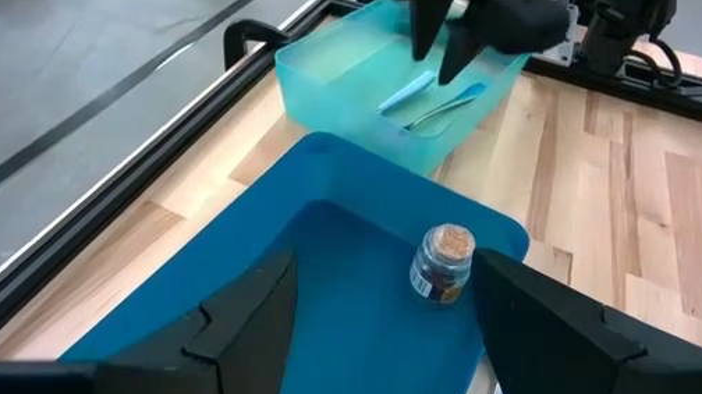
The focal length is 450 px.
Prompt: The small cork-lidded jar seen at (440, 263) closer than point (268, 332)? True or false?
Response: false

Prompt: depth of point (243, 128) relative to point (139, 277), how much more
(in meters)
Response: 0.124 m

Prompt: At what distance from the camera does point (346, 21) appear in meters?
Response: 0.518 m

